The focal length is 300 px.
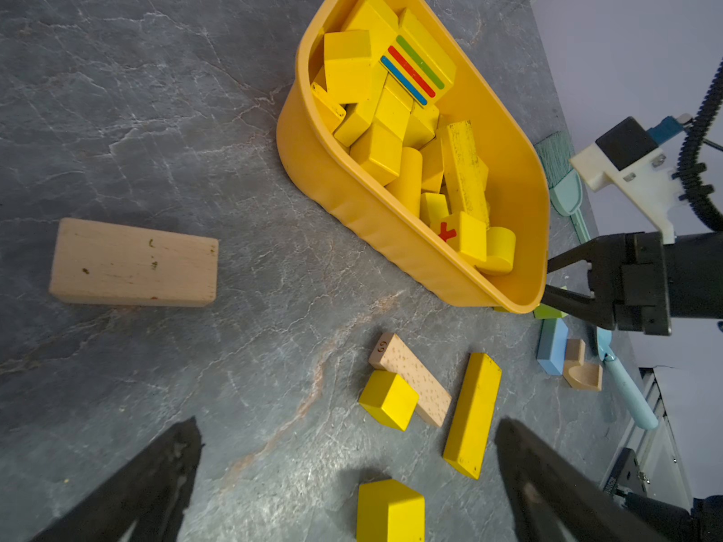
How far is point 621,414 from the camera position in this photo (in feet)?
1.59

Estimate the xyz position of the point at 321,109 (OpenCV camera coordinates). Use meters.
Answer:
(-0.027, -0.100, 0.199)

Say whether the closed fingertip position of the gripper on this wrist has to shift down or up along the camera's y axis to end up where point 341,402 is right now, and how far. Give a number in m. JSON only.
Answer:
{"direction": "down", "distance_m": 0.033}

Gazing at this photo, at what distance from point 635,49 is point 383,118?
558 millimetres

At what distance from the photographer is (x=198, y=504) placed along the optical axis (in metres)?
0.15

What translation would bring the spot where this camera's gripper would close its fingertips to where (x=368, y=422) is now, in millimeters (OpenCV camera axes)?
(11, 50, 120)

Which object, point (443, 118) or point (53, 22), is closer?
point (53, 22)

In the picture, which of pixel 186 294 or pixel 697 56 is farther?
pixel 697 56

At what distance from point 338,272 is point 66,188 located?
0.510 ft

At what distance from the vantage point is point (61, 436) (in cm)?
12.1

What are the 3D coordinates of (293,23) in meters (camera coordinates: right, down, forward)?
(-0.054, -0.183, 0.234)

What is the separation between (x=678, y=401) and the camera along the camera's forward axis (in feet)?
1.98

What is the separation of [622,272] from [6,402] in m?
0.33

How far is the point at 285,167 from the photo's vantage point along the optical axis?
0.20 metres

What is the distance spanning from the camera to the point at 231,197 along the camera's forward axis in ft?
0.59

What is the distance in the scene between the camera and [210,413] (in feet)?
0.52

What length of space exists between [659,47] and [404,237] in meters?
0.61

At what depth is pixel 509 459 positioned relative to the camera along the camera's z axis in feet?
0.30

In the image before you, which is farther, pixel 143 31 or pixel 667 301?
pixel 667 301

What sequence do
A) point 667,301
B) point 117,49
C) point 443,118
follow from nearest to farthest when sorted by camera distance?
point 117,49 < point 667,301 < point 443,118

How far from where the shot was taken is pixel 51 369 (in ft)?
0.40

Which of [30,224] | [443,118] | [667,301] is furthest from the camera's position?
[443,118]

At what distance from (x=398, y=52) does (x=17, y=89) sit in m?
0.22

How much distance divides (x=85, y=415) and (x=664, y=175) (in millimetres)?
362

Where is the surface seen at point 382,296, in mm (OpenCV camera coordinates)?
(16, 19, 242)

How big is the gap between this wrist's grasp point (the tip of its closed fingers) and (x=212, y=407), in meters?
0.10

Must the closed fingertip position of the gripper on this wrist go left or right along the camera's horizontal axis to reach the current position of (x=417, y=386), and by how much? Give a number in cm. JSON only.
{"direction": "right", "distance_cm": 4.8}
